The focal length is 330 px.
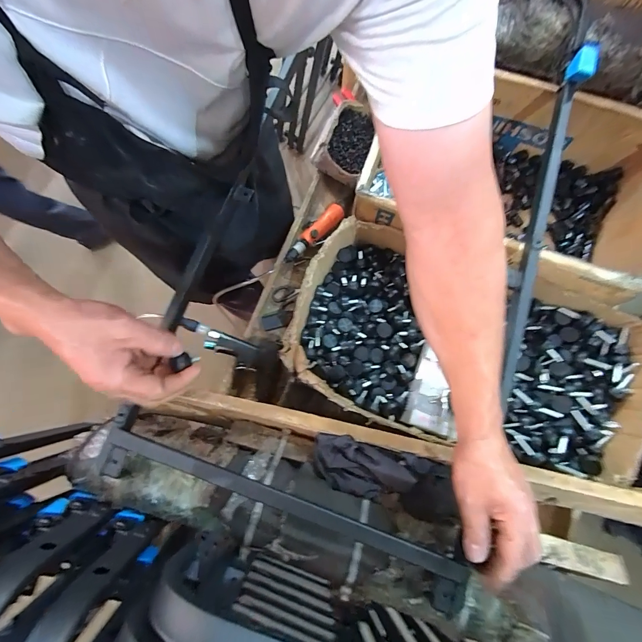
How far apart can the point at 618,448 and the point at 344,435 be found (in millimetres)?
469

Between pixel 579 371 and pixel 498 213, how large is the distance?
46.6cm

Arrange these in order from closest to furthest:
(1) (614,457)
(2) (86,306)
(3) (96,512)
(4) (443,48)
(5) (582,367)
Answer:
(4) (443,48)
(2) (86,306)
(3) (96,512)
(1) (614,457)
(5) (582,367)

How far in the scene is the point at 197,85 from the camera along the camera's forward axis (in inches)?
12.13

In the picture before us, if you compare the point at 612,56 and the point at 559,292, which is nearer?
the point at 559,292

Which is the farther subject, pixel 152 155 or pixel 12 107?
pixel 152 155

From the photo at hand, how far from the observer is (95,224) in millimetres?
1431

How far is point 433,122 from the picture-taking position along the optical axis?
9.81 inches

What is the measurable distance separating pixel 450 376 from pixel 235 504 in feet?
1.048

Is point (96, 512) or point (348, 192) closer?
point (96, 512)

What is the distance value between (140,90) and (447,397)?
553 millimetres

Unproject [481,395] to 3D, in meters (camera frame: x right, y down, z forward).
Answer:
(0.177, 0.082, 0.357)

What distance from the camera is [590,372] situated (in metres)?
0.600

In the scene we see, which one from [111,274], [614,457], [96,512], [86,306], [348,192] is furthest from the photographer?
[111,274]

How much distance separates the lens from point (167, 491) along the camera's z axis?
449 mm

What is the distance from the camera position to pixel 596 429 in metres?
0.546

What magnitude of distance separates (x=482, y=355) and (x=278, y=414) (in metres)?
0.293

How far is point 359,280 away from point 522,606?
531 mm

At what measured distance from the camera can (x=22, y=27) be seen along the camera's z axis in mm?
202

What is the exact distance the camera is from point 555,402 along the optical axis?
59.0 cm

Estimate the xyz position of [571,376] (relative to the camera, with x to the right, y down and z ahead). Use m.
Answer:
(0.463, 0.103, 0.603)

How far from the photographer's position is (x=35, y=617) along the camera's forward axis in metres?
0.278

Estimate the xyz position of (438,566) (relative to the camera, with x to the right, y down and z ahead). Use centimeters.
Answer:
(13.8, 28.9, 38.3)
